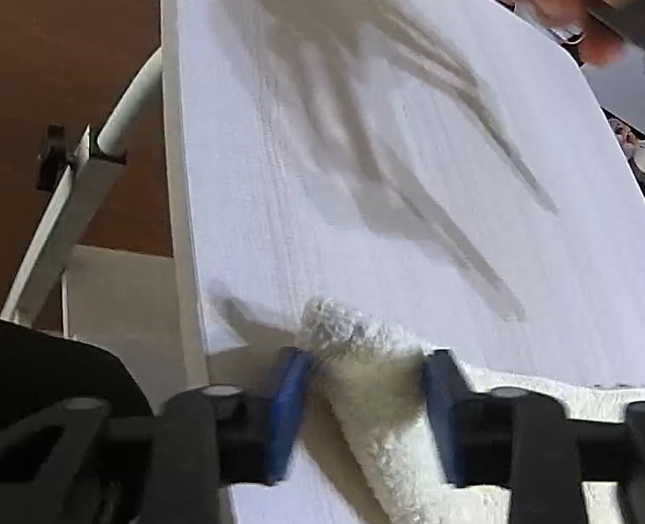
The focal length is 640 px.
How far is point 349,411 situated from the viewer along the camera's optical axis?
0.478 ft

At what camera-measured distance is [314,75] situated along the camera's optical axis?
0.234 metres

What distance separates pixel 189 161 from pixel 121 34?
1048 mm

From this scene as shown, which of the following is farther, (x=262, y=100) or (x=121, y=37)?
(x=121, y=37)

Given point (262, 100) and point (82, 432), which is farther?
point (262, 100)

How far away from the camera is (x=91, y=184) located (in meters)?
0.375

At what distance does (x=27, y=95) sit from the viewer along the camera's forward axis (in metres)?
0.907

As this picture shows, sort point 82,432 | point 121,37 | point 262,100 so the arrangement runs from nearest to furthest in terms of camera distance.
point 82,432
point 262,100
point 121,37

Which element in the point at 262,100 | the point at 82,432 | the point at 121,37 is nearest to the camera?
the point at 82,432

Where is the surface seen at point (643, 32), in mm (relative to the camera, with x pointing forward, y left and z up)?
(195, -114, 81)

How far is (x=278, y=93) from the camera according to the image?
0.711ft

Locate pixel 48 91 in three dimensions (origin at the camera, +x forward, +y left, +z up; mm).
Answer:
(932, 445, 265)

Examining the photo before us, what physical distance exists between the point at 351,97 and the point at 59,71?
2.903 ft

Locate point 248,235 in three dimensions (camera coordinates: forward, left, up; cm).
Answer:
(17.2, 2.0, 0.7)

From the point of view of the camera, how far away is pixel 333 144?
0.224m

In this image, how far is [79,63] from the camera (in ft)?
3.270

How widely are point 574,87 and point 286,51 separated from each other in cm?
28.6

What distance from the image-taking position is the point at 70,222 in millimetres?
417

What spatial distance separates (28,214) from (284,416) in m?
0.828

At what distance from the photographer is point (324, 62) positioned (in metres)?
0.242

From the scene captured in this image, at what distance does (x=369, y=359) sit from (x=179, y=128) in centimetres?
8.8

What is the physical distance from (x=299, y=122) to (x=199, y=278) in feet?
0.279
